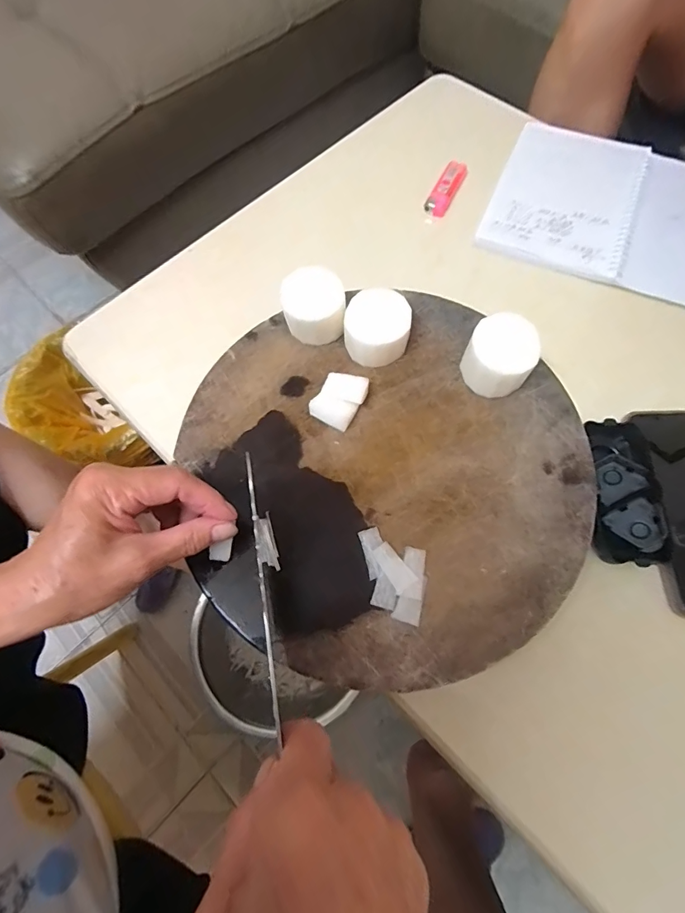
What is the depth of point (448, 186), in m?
0.46
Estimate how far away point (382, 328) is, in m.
0.31
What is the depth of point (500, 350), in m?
0.30
